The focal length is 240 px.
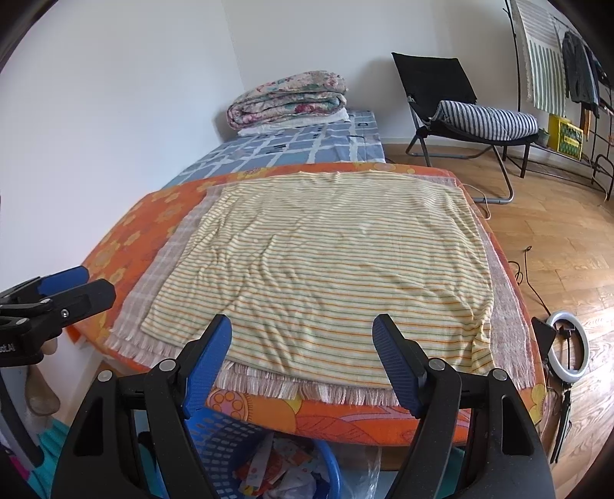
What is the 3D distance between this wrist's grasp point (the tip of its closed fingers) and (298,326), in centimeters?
14.7

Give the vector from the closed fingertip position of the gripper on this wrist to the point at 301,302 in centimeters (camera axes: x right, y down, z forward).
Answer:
(-0.2, 2.3, 16.6)

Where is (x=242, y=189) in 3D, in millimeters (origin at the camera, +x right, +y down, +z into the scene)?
(-151, -169, 576)

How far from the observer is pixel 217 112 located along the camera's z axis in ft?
4.273

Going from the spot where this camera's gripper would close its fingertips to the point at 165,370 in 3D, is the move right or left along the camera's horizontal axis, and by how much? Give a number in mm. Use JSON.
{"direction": "left", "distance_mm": 52}

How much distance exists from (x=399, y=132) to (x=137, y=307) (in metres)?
1.913

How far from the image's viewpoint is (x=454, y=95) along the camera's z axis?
39.75 inches

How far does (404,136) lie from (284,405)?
1914mm

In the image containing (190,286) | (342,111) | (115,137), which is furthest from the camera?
(342,111)

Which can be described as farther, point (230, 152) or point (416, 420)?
point (230, 152)

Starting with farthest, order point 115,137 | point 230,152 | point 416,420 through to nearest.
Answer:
point 230,152 > point 115,137 > point 416,420

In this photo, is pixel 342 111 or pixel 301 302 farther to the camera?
pixel 342 111

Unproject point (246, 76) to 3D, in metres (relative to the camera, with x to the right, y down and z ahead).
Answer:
(-0.451, -1.458, 1.482)

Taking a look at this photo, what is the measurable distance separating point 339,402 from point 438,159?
163.0 cm

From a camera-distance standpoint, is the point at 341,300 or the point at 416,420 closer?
the point at 416,420

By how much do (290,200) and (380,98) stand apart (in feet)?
5.025

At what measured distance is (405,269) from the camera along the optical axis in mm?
306

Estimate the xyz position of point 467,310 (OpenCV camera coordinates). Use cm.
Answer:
(20.1, 6.7, 23.0)

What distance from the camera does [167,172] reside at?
100.6 cm

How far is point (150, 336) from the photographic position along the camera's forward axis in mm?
294

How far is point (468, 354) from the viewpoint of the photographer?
197 mm

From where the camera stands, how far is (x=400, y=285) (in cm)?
28.5

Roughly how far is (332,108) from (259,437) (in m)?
1.458

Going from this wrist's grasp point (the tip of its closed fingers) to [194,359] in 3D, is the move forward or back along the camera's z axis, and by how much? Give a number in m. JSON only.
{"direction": "back", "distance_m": 0.051}

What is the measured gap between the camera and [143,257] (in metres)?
0.474

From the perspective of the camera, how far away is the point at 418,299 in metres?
0.264
